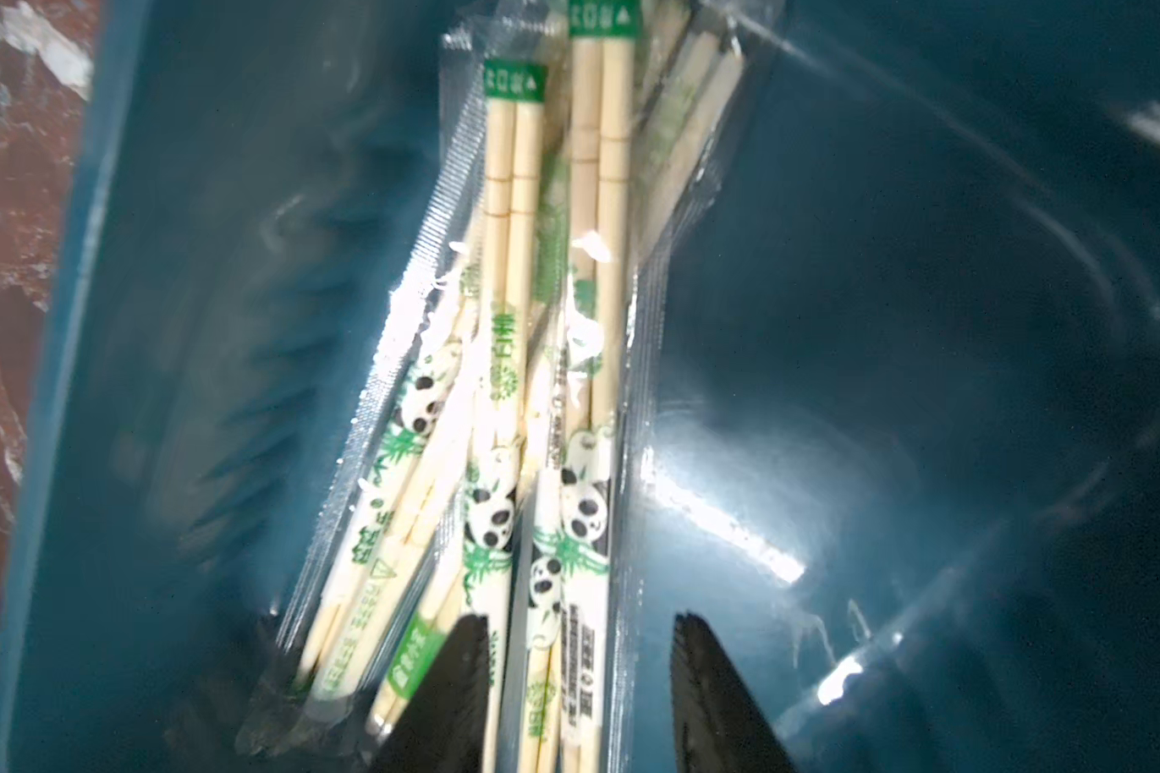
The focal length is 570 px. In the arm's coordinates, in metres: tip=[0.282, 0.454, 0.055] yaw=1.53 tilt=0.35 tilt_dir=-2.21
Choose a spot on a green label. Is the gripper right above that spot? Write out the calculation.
Green label: at (602, 15)
Going straight down, the gripper lands at: (619, 526)
Offset right in the picture: about -0.004 m
Offset up in the picture: about 0.093 m
Picture right, in the arm's axes = (cos(yaw), sin(yaw)) = (cos(1.53), sin(1.53)) = (0.041, 0.999)
Picture up, in the arm's axes = (-sin(yaw), cos(yaw)) = (-0.999, 0.041)
Move = offset right * picture right + offset up * picture up = -0.004 * (0.041, 0.999) + 0.093 * (-0.999, 0.041) = (-0.093, 0.000) m
Goal = tip + move = (0.282, 0.454) + (-0.093, 0.000) = (0.189, 0.454) m
Length of the move = sqrt((-0.093)^2 + 0.000^2) = 0.093 m
Lined up (within 0.02 m)? 0.093 >= 0.02, so no
